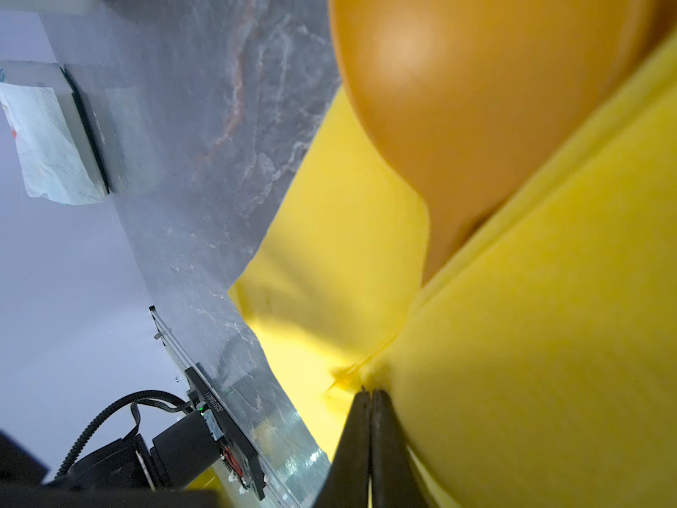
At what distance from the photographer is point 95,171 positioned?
0.42 metres

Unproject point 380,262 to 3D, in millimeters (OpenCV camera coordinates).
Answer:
(13, 2, 83)

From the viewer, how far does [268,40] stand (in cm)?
8.1

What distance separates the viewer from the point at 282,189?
0.10m

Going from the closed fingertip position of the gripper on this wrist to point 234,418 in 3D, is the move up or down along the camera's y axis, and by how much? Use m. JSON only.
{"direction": "down", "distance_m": 0.118}

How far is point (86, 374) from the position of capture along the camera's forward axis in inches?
22.60

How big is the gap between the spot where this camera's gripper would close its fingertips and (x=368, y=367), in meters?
0.01

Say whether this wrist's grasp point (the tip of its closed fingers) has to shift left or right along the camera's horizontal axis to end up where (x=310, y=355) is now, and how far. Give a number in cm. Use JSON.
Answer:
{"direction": "left", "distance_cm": 2.1}

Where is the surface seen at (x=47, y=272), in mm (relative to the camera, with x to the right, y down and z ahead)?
(-443, 25, 495)

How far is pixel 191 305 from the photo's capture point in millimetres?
293

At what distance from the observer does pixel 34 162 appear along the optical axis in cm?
39.0

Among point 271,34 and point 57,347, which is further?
point 57,347

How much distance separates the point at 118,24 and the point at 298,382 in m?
0.21

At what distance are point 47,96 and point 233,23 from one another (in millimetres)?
402

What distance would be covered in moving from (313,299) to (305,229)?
0.03 metres

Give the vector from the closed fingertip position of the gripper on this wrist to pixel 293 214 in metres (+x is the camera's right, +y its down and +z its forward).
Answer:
(-0.024, -0.060, 0.002)

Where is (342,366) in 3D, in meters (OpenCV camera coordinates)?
(0.003, 0.043, 0.117)

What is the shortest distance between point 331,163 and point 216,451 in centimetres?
38.3

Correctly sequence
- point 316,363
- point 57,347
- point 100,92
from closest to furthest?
point 316,363, point 100,92, point 57,347

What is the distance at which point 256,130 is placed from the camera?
101 mm

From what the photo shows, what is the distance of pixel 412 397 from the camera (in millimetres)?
82

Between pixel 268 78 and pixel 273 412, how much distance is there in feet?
0.63

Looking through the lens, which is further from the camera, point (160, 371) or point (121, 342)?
point (160, 371)

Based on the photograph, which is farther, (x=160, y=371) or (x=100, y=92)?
(x=160, y=371)

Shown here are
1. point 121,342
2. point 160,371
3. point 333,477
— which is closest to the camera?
point 333,477

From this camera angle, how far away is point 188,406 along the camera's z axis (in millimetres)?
440
